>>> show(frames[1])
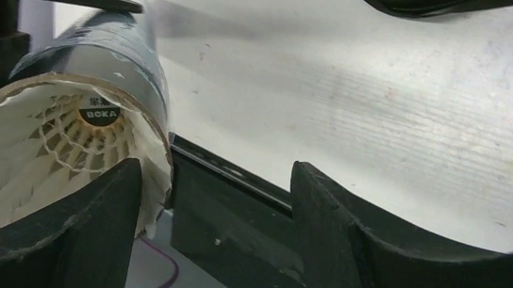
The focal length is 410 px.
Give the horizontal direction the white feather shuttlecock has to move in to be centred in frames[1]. Right.
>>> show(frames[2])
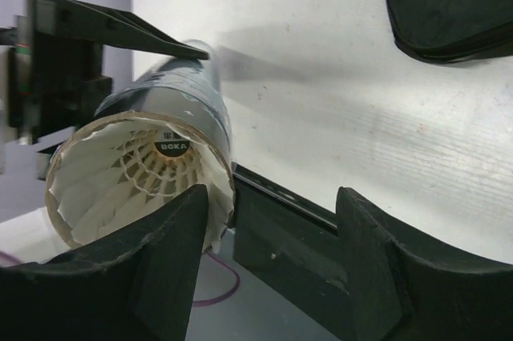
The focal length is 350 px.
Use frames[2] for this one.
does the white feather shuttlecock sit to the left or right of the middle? Left.
